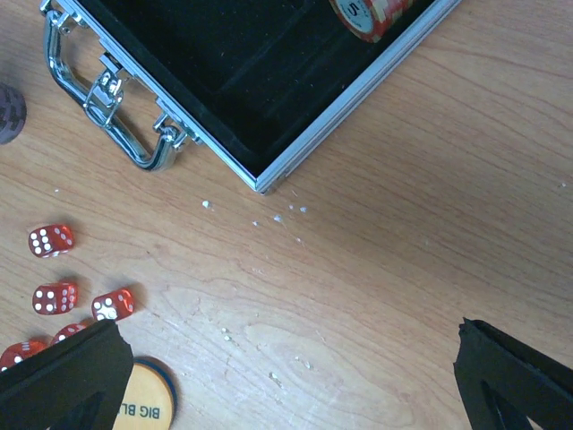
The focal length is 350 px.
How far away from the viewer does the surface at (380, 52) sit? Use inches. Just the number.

6.6

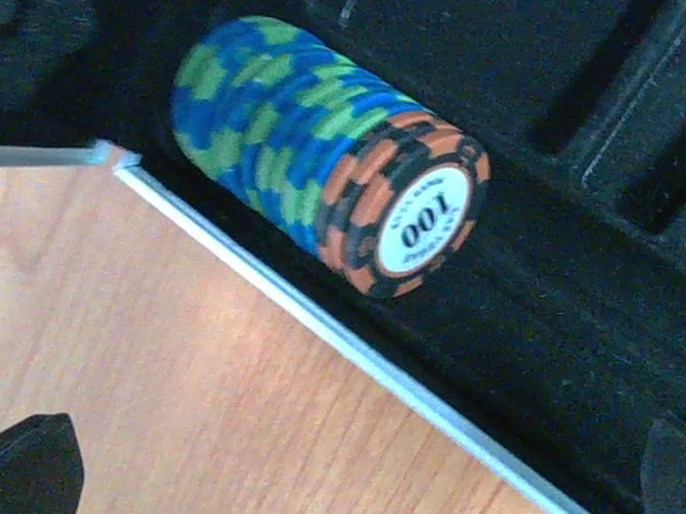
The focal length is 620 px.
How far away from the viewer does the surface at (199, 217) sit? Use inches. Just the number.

5.6

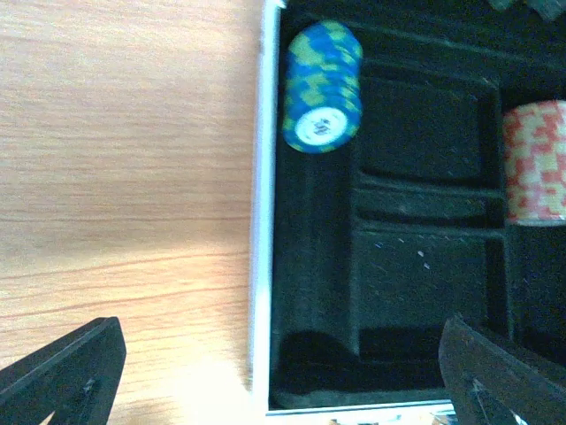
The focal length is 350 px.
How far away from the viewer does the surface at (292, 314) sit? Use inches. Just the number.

6.9

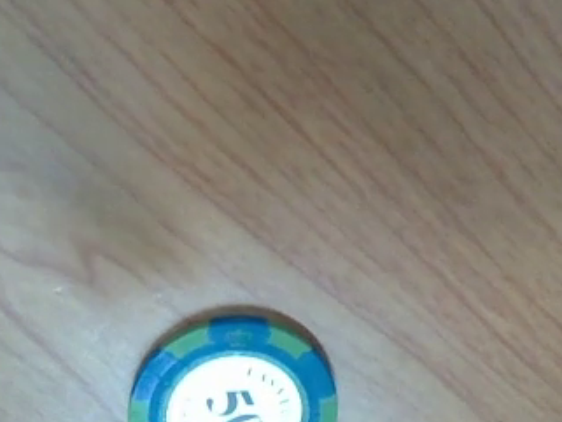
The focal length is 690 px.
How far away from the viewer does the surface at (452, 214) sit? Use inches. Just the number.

4.9

